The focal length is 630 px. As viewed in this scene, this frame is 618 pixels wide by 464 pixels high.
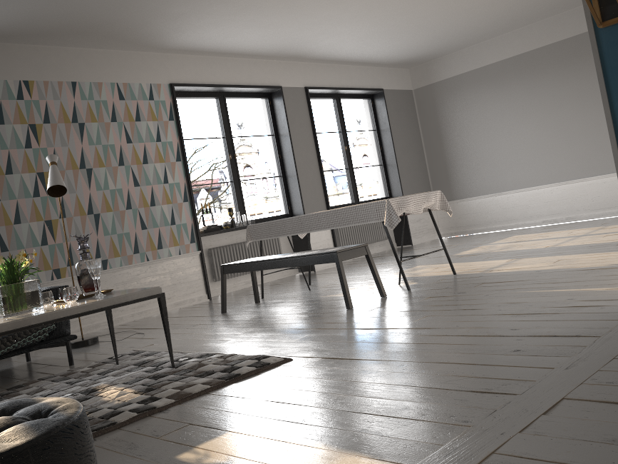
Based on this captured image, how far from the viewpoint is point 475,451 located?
1.86 meters

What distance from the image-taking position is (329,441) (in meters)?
2.15

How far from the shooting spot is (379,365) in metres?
3.04

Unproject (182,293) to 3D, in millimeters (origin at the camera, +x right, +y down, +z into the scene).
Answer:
(-1449, 705, 7269)

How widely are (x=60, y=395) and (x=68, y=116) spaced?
12.4 ft

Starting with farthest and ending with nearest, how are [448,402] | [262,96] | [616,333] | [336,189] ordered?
[336,189]
[262,96]
[616,333]
[448,402]

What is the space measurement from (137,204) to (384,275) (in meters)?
2.82

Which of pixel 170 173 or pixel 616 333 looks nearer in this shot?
pixel 616 333

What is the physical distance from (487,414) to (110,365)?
287cm

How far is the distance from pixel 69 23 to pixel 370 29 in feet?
12.5

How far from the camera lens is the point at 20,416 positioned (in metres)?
1.80

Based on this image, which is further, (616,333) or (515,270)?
(515,270)

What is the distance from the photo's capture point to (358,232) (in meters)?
9.80

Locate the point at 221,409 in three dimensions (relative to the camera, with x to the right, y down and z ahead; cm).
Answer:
(-38, 77, 278)

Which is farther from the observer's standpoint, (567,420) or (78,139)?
(78,139)

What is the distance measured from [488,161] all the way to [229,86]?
14.9 feet

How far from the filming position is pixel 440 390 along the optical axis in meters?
2.49

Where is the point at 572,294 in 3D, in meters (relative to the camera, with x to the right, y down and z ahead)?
(1.61, 0.38, 3.90)

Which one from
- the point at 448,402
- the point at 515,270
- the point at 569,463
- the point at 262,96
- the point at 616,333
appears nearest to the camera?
the point at 569,463

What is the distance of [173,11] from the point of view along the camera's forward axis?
20.1 feet

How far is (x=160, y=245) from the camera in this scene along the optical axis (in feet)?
23.4

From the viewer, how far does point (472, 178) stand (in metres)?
10.4

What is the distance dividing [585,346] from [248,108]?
157 ft
